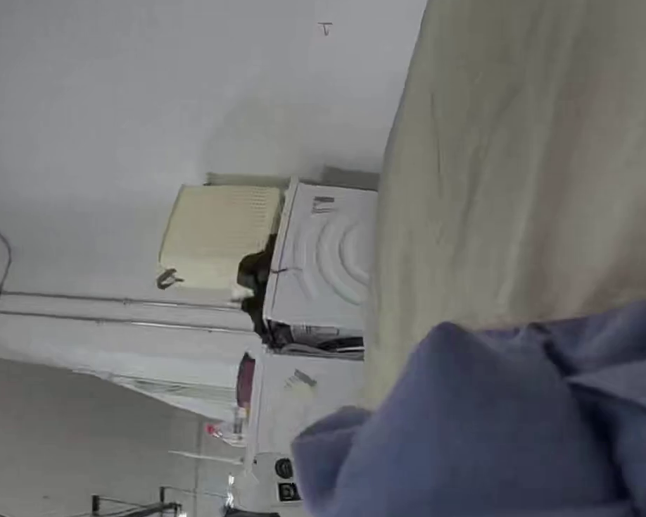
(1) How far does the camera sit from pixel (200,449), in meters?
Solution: 5.9 metres
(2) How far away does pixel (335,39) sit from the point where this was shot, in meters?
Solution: 1.1 metres
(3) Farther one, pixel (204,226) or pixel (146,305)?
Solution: pixel (146,305)
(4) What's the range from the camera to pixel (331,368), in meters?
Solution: 1.2 metres
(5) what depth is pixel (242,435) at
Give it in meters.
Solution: 1.2 metres
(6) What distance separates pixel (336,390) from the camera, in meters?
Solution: 1.2 metres
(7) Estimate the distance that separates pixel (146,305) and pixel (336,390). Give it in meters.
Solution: 1.6 metres
